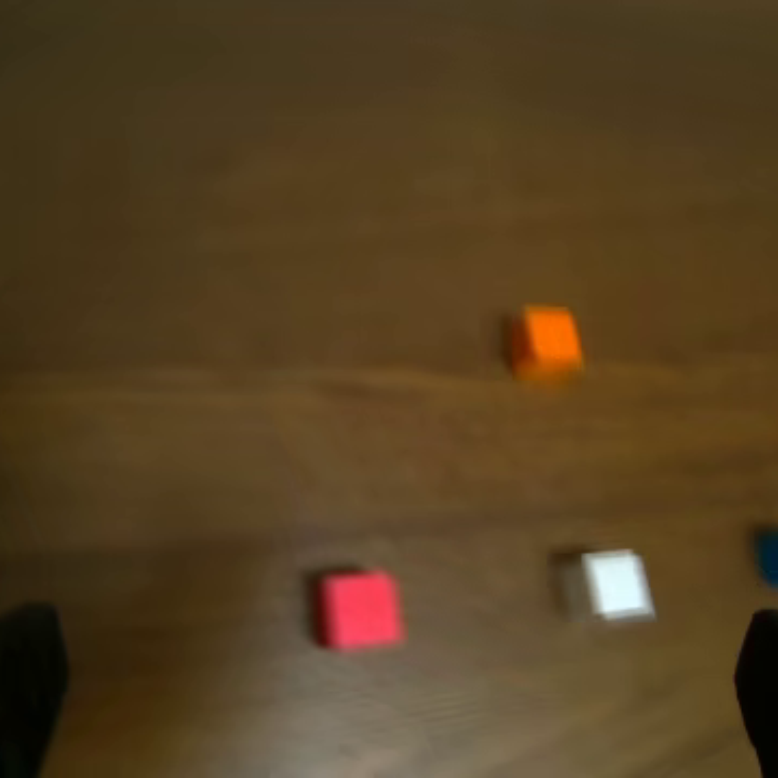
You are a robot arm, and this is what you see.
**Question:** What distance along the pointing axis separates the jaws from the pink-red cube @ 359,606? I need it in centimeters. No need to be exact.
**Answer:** 14 cm

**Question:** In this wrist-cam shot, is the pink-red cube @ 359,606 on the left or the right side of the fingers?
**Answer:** Left

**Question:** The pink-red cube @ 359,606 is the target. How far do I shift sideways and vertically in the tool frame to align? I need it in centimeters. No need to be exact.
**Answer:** Left 2 cm / down 12 cm

